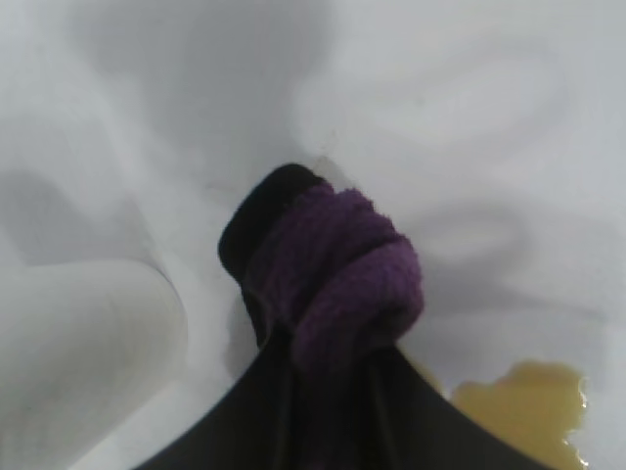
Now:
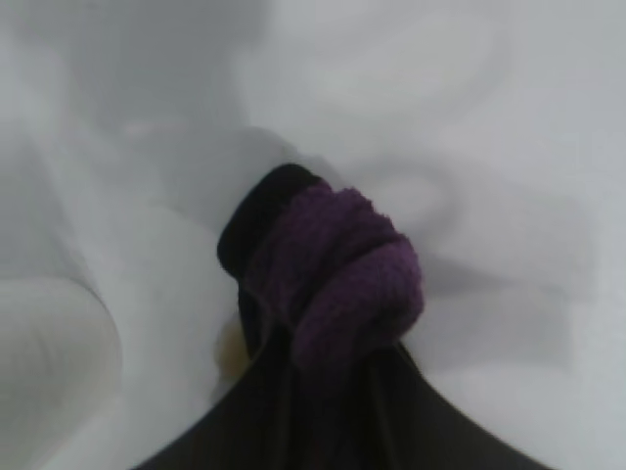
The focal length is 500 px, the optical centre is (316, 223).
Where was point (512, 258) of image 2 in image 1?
[565, 215]
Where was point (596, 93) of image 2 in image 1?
out of view
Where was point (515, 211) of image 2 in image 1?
[566, 167]
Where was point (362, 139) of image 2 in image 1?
[405, 108]
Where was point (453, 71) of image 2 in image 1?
[493, 33]
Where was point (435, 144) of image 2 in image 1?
[479, 106]
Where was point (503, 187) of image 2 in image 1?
[551, 143]
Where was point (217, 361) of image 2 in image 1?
hidden
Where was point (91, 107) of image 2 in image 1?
[155, 103]
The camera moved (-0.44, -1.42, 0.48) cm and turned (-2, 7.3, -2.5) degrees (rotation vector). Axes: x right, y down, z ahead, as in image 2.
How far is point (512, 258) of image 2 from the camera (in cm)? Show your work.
Match in image 1: (565, 215)
Lens distortion: small
Corrected for the turn = (565, 215) rotated by (2, -7.3, 2.5) degrees = (490, 207)
Disparity in y = 207 - 258 = -51 px
Pixels from centre = 207 - 223 = -16 px
Depth = (focal length · move down - pixels from centre · move ahead) / disparity = (500 · (-1.42) - (-16) · 0.48) / (-51) = (-710 - (-7.68)) / (-51) = -702.32 / (-51) = 13.8 cm
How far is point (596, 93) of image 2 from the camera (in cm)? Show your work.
Match in image 1: out of view, so can't triangulate
Depth ≈ 13.2 cm
